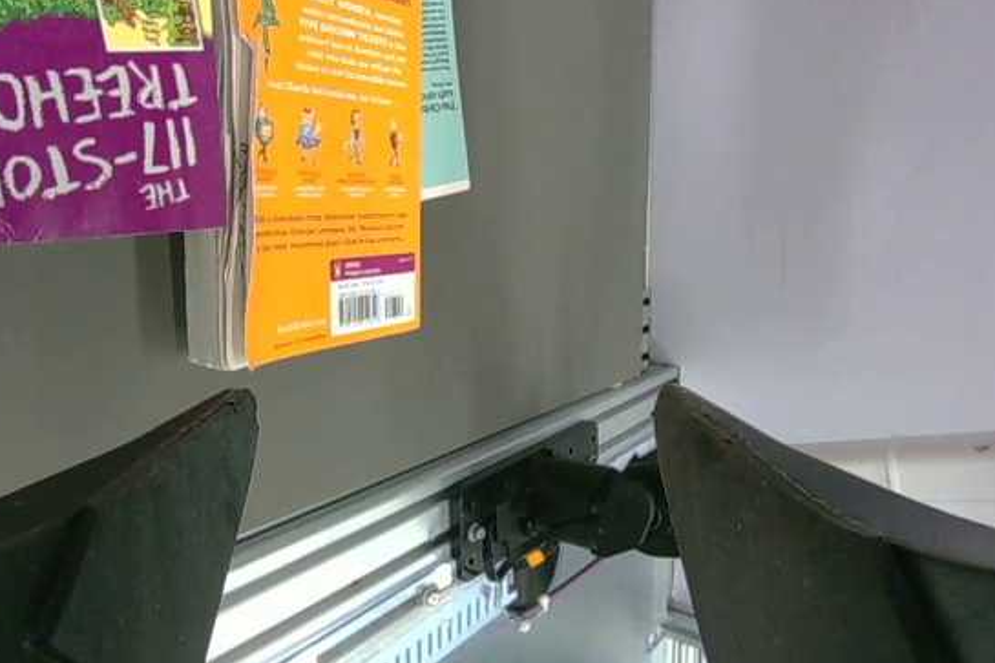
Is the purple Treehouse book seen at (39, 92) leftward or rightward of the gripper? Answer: Left
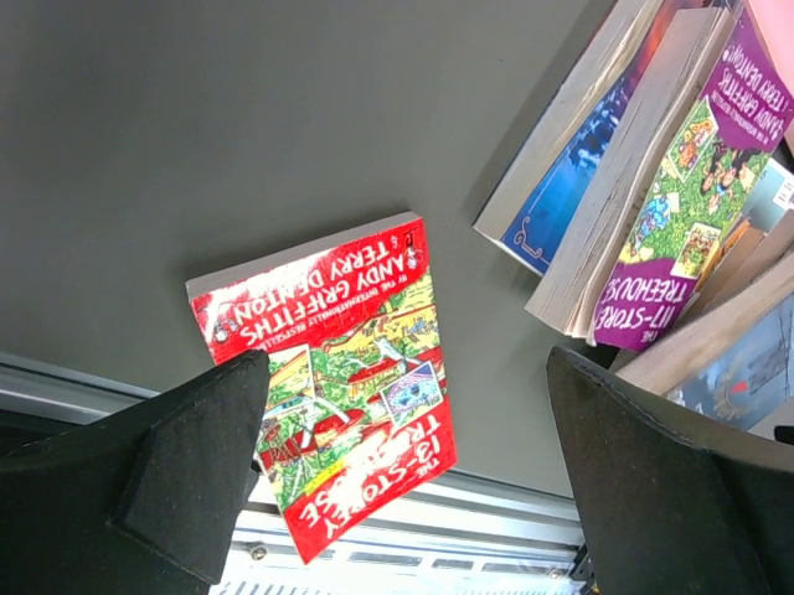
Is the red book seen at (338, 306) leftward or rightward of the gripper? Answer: Left
